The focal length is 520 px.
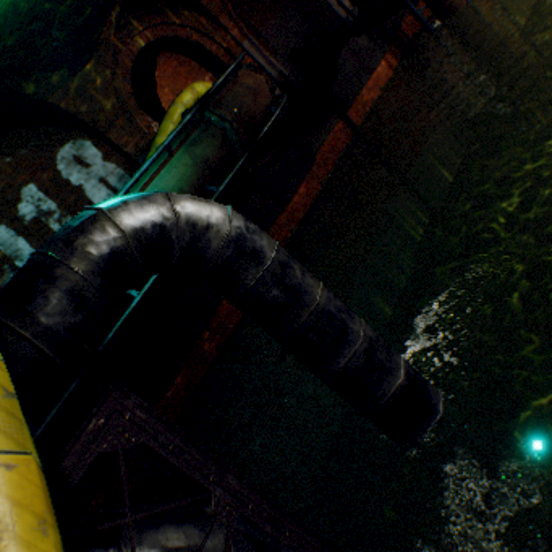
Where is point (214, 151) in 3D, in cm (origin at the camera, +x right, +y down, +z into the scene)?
(-101, -197, 816)

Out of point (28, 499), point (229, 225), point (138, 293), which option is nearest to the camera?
point (28, 499)

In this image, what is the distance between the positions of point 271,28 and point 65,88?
11.3 meters

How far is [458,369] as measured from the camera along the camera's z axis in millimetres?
10578

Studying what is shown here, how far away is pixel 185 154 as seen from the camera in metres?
7.91

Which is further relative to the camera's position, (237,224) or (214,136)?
(214,136)

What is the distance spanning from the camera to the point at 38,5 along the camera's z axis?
24.4 feet

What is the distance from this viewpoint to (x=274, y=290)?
3.94 m

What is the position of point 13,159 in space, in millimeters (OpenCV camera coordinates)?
(-5564, -2466, 10412)

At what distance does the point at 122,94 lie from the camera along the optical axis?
1203 centimetres

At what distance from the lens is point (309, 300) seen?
4.05 m

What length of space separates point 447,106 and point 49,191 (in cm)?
1130

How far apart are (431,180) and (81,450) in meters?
13.5

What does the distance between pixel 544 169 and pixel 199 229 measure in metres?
12.1

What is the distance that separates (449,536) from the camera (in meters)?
8.42

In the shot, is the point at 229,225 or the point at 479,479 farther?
the point at 479,479

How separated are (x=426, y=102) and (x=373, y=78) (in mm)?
1908

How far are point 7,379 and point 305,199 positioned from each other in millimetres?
10054

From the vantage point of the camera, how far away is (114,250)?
3269 millimetres

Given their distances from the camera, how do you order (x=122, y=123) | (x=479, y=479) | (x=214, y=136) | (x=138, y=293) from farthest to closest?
(x=122, y=123) > (x=214, y=136) > (x=138, y=293) > (x=479, y=479)

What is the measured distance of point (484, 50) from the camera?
45.4 feet

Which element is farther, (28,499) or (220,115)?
(220,115)

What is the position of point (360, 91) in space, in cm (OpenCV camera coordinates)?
(200, -458, 1323)
